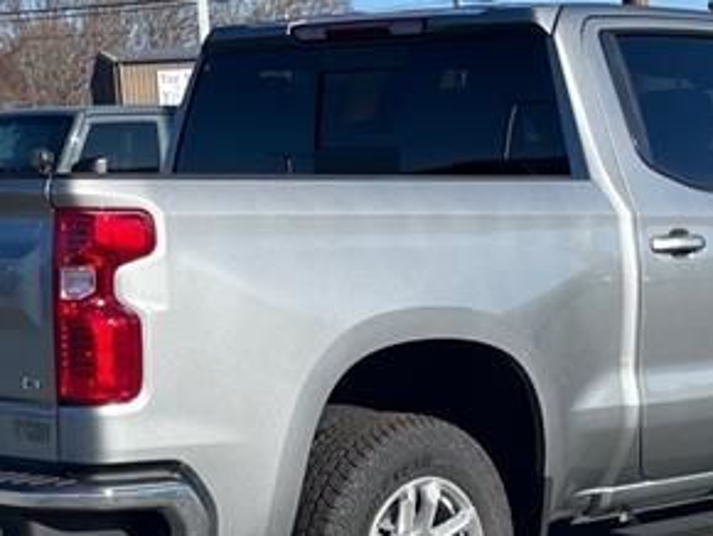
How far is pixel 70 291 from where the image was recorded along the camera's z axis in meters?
4.42

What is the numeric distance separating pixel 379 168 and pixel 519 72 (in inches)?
23.3

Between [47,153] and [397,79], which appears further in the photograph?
[47,153]

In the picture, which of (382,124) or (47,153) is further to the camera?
(47,153)

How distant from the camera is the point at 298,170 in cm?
639

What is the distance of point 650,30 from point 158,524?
2590 millimetres

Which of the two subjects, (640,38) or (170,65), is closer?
(640,38)

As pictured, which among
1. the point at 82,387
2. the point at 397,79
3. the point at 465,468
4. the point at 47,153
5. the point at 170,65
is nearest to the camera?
the point at 82,387

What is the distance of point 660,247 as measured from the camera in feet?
18.7

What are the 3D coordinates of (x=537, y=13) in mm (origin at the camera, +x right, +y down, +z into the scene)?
(577, -810, 5854)

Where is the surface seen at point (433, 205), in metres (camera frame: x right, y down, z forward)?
(0.22, -0.18, 5.15)

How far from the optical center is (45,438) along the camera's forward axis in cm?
447

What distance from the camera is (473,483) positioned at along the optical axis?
5.24 metres

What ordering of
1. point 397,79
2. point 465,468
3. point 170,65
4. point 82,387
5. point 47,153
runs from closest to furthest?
1. point 82,387
2. point 465,468
3. point 397,79
4. point 47,153
5. point 170,65

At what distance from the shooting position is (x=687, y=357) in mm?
5808

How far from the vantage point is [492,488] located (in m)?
5.30

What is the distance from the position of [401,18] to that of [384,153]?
451mm

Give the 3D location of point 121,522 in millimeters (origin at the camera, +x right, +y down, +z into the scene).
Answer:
(-585, 634, 4501)

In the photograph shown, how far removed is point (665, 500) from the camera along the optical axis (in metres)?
5.87

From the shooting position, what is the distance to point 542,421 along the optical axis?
213 inches

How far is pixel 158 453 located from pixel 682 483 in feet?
6.95

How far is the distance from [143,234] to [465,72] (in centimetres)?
185

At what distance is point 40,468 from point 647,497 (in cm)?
219
